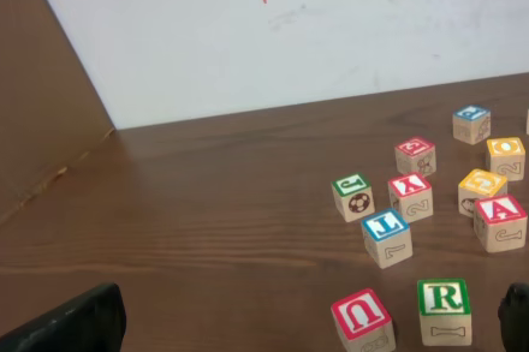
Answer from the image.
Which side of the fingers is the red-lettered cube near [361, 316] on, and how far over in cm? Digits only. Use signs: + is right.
3.3
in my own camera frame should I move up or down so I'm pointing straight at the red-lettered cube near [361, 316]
down
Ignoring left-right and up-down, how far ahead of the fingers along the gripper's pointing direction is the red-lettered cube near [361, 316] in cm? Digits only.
10.7
